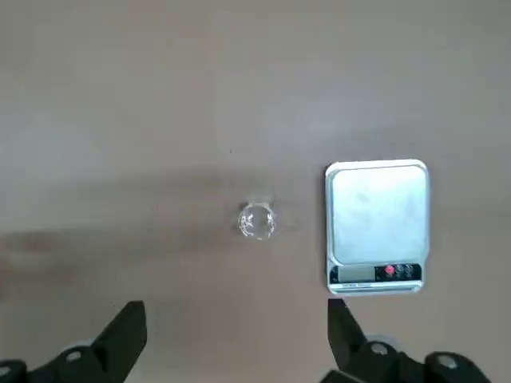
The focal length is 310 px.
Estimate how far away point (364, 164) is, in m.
0.435
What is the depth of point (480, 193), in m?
0.467
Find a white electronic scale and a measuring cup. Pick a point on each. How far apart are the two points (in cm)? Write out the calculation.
White electronic scale: pixel (377, 226), depth ~ 44.2 cm
Measuring cup: pixel (257, 221), depth ~ 47.9 cm
Gap across the image ~ 17.2 cm
Depth gap = 47.9 - 44.2 = 3.7 cm
Straight-line distance = sqrt(gap across the image**2 + depth gap**2) = sqrt(17.2**2 + 3.7**2) = 17.6 cm
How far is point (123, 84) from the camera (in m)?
0.456
